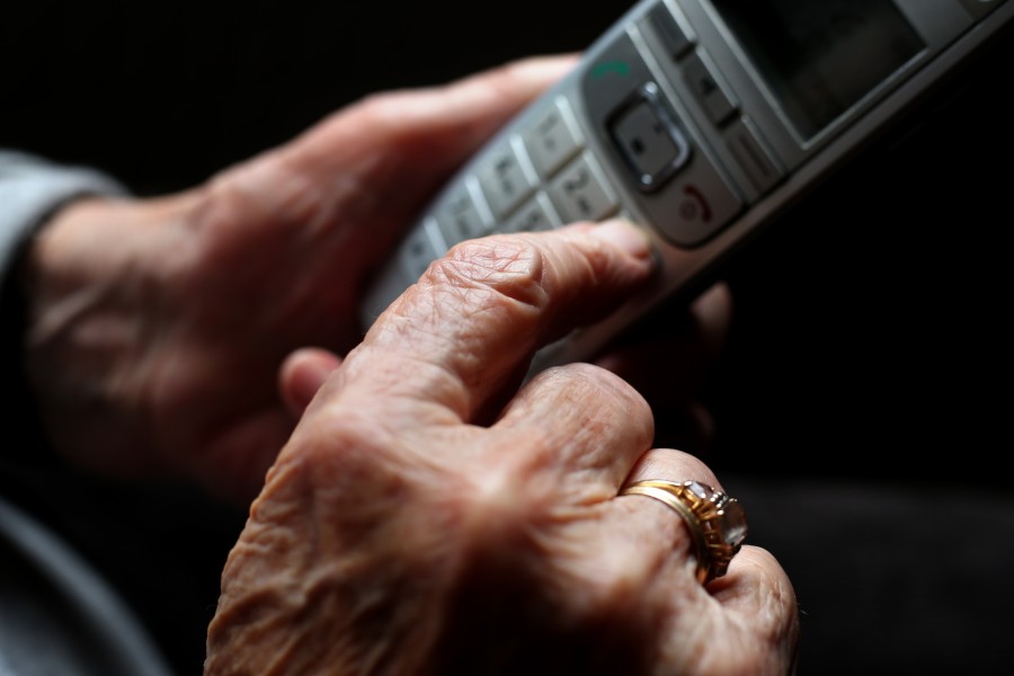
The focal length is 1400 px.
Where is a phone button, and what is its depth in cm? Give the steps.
Position in the image: (693, 204)
Endpoints: (658, 229), (727, 183)
Apparent size = √((727 − 658)² + (229 − 183)²) = 83 px
Physical size ≈ 1.6 cm
Distance = focal length × physical size ÷ apparent size = 1400 × 1.6 ÷ 83 = 27.0 cm
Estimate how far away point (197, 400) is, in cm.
34.6
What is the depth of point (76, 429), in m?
0.367
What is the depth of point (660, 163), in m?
0.276
